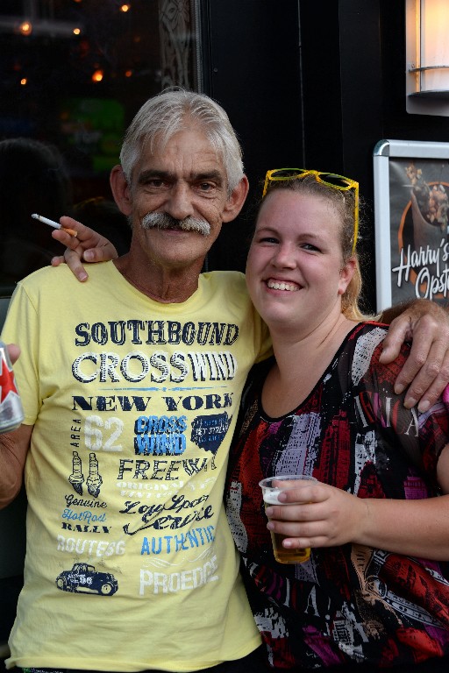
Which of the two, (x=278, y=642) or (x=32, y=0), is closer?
(x=278, y=642)

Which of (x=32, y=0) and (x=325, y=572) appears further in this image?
(x=32, y=0)

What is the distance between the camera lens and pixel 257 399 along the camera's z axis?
2.55m

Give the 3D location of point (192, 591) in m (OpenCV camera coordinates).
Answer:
(-0.09, 0.73, 2.29)

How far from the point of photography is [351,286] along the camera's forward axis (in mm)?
2584

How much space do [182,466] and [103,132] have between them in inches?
58.9

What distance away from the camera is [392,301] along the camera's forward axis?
359cm

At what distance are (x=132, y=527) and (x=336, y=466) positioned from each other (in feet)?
1.96

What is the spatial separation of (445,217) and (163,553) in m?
2.28

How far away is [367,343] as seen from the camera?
2336 millimetres

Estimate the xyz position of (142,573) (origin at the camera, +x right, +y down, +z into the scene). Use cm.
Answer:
(-23, 66, 223)

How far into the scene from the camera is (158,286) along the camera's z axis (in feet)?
8.17

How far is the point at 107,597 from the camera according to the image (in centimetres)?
221

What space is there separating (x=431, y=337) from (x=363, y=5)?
1.79 metres

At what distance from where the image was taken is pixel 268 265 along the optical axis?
2402mm

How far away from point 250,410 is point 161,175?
0.78 metres

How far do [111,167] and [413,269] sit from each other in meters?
1.43

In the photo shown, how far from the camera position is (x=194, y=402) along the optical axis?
2.40 metres

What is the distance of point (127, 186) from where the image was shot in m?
2.58

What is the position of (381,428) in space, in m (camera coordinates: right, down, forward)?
(0.43, 0.25, 2.20)

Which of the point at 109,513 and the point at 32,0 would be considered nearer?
the point at 109,513
